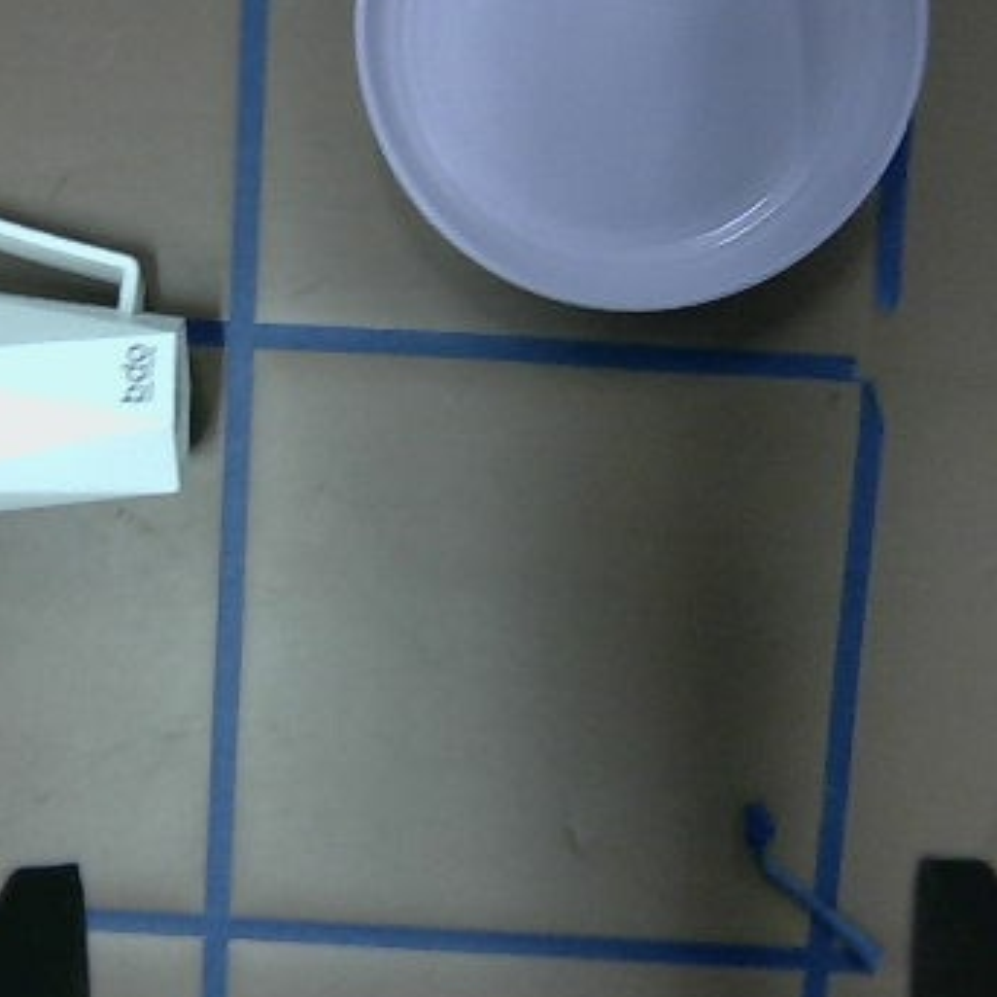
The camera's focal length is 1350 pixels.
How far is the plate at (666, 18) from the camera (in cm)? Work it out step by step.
True span ≈ 19.9 cm
Edges: (357, 18), (925, 18)
Span in pixels = 925 - 357 = 568 px
Distance from the camera = focal length × true span / span in pixels = 1350 × 19.9 / 568 = 47.3 cm
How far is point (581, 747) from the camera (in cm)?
52.8
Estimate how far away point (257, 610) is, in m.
0.521
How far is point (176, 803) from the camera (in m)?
0.530
